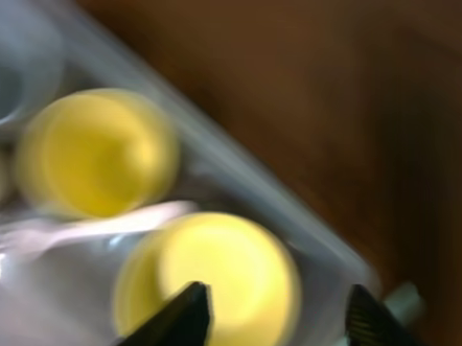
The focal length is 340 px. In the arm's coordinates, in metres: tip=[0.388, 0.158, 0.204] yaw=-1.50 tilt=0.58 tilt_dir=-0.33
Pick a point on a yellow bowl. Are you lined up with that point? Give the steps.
Yellow bowl: pixel (215, 250)
Where the gripper would land: (219, 252)
Offset right in the image ≈ -0.003 m
Offset up in the image ≈ 0.002 m
Image right, in the arm's axes = (cos(yaw), sin(yaw)) = (cos(-1.50), sin(-1.50)) = (0.071, -0.997)
Image up, in the arm's axes = (-sin(yaw), cos(yaw)) = (0.997, 0.071)
Move = offset right × image right + offset up × image up = -0.003 × (0.071, -0.997) + 0.002 × (0.997, 0.071) = (0.002, 0.003) m
Target = tip + move = (0.388, 0.158) + (0.002, 0.003) = (0.390, 0.161) m
Distance to move = √(0.002² + 0.003²) = 0.004 m
Lined up (within 0.02 m)? 0.004 < 0.02, so yes
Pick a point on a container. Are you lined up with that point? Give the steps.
Container: pixel (27, 312)
Where the gripper would land: (219, 252)
Offset right in the image ≈ -0.147 m
Offset up in the image ≈ -0.048 m
Image right, in the arm's axes = (cos(yaw), sin(yaw)) = (cos(-1.50), sin(-1.50)) = (0.071, -0.997)
Image up, in the arm's axes = (-sin(yaw), cos(yaw)) = (0.997, 0.071)
Move = offset right × image right + offset up × image up = -0.147 × (0.071, -0.997) + (-0.048) × (0.997, 0.071) = (-0.058, 0.143) m
Target = tip + move = (0.388, 0.158) + (-0.058, 0.143) = (0.330, 0.301) m
Distance to move = √((-0.058)² + 0.143²) = 0.154 m
Lined up (within 0.02 m)? 0.154 ≥ 0.02, so no
